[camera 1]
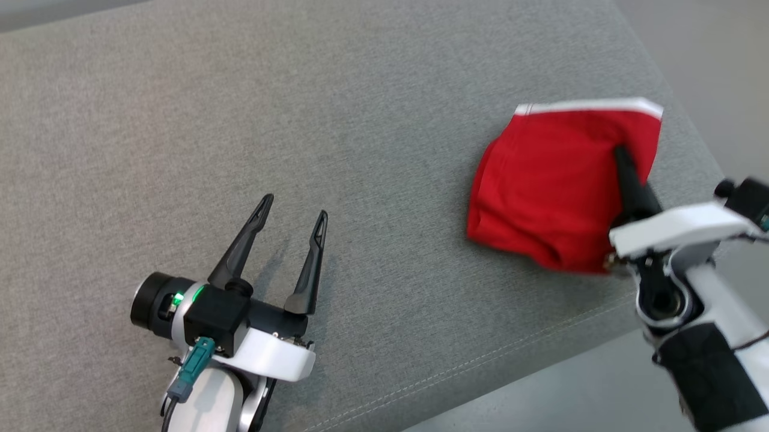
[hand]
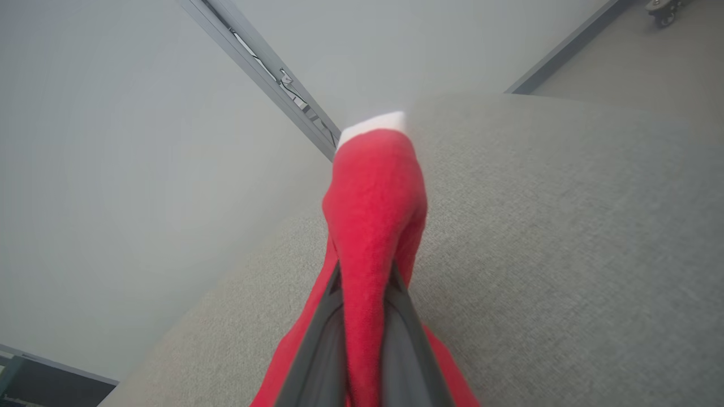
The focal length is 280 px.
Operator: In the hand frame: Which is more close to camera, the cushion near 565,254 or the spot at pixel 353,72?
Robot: The cushion near 565,254.
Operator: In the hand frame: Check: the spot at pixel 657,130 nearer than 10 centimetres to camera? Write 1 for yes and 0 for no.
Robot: 0
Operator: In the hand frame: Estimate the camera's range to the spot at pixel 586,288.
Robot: It's 14.4 centimetres away.
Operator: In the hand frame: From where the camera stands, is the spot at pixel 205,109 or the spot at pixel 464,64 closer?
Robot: The spot at pixel 205,109.
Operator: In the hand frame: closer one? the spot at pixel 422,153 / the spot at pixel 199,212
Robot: The spot at pixel 422,153 is nearer the lens.
